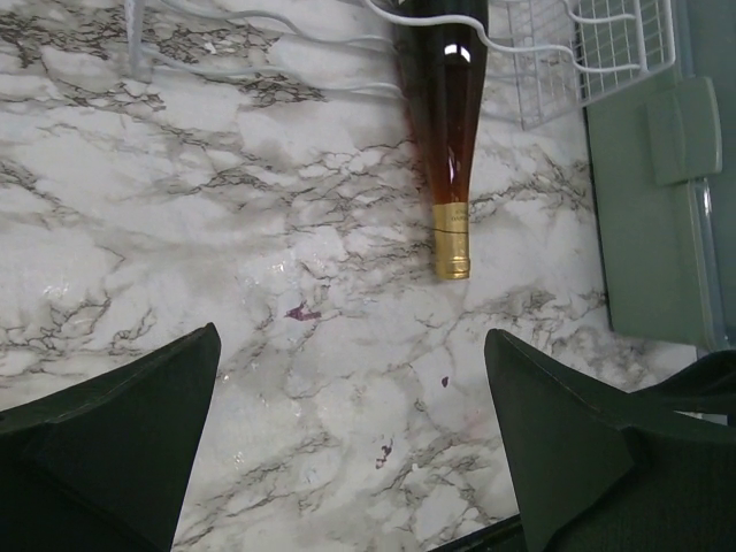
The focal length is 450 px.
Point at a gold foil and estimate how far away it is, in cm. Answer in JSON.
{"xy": [451, 215], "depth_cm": 36.5}
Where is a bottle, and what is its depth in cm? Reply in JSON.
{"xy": [443, 58], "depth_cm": 34.2}
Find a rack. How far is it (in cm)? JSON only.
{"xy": [535, 83], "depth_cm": 48.8}
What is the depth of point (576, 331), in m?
0.497
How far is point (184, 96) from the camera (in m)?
0.304
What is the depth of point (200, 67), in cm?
31.0
